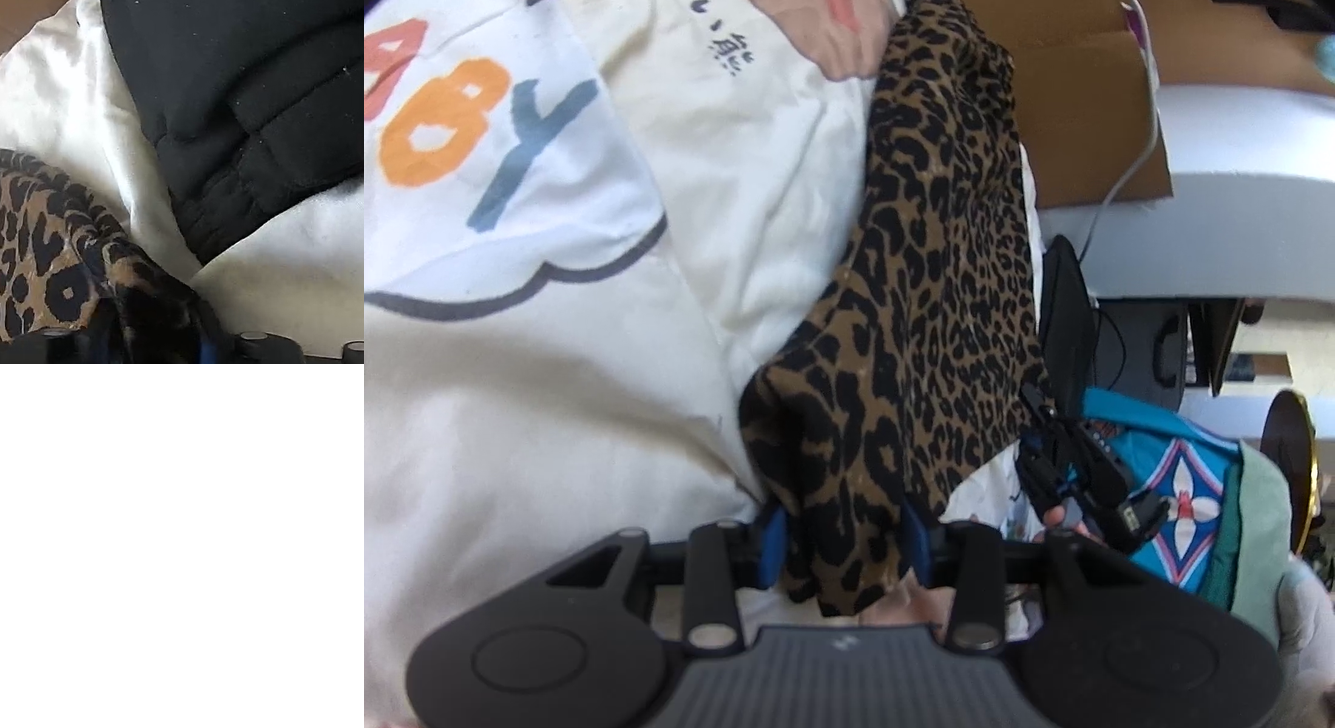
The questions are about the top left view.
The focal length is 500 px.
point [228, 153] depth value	161 millimetres
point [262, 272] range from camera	148 millimetres
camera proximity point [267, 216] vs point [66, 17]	Point [267, 216]
